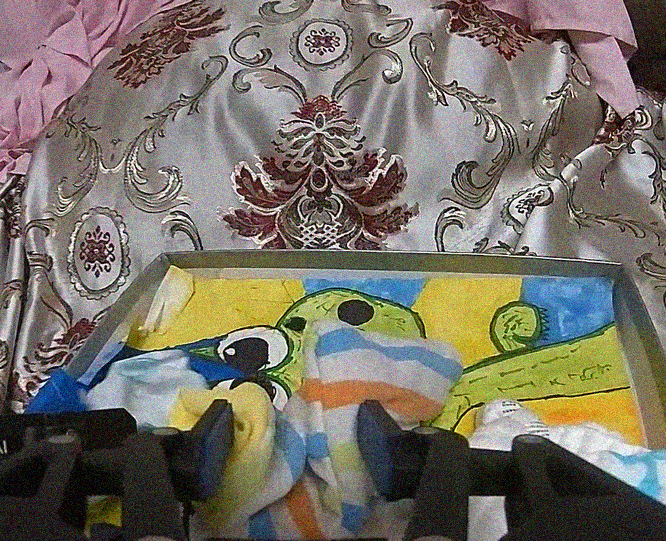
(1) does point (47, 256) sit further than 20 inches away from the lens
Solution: No
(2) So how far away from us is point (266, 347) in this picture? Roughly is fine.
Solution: 12 inches.
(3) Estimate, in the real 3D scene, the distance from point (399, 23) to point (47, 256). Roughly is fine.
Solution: Somewhere around 16 inches.
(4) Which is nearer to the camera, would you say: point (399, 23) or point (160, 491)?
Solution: Point (160, 491) is closest.
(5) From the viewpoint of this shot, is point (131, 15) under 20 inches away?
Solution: No
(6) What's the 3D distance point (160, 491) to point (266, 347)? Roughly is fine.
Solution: 9 inches or so.
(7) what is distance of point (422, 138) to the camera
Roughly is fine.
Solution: Roughly 15 inches from the viewpoint.
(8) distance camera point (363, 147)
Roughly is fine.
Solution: Approximately 16 inches.
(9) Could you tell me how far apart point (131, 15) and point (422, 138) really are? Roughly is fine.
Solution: Somewhere around 25 inches.
